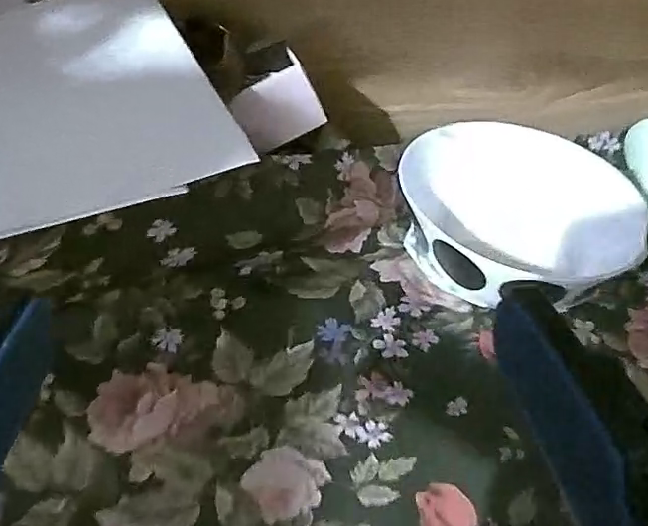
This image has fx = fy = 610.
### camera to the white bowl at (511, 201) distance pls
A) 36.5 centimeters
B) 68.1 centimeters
A

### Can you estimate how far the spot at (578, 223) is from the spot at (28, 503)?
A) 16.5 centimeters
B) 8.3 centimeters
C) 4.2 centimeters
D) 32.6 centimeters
D

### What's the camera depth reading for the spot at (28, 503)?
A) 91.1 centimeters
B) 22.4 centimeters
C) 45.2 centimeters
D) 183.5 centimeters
B

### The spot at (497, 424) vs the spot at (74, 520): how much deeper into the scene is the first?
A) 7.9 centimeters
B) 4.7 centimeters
B

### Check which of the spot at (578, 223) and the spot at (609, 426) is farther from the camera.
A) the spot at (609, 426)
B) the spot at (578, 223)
B

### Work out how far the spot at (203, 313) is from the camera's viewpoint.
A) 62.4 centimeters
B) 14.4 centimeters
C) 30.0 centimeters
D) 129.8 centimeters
C

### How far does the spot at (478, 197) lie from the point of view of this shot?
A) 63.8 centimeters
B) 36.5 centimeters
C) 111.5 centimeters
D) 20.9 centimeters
B

